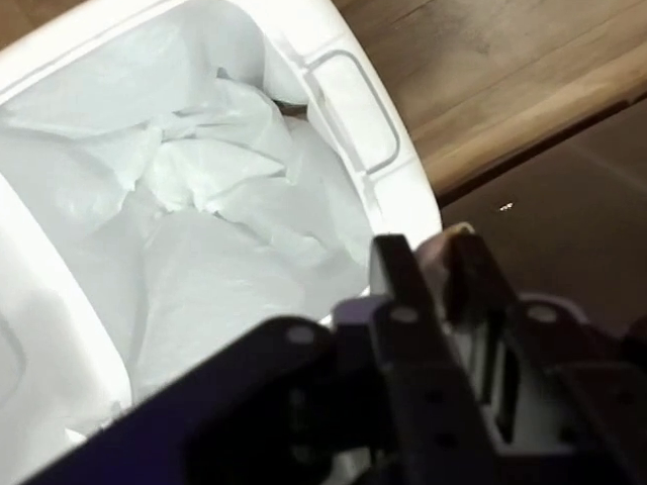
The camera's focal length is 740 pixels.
depth of pixel column 455, row 374 = 4.1 inches
pixel column 478, row 114 compared to the pale bag near column 216, row 266, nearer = the pale bag near column 216, row 266
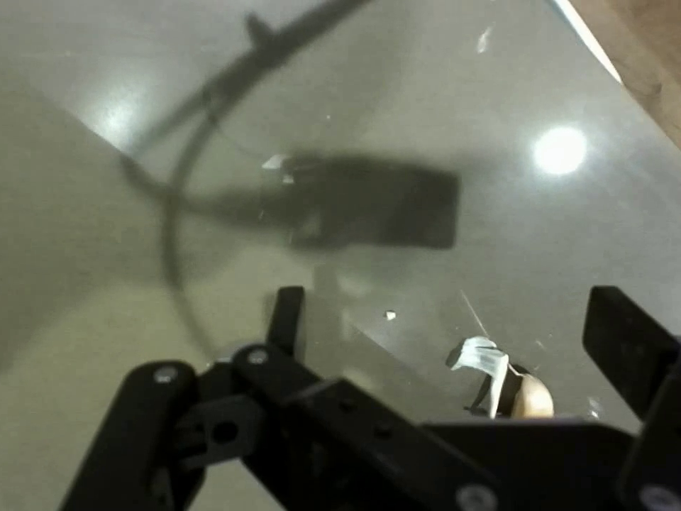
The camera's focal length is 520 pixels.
depth of the garlic near column 533, row 397 = 9.4 inches
pixel column 331, row 276 compared to pixel column 555, row 45, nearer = pixel column 555, row 45
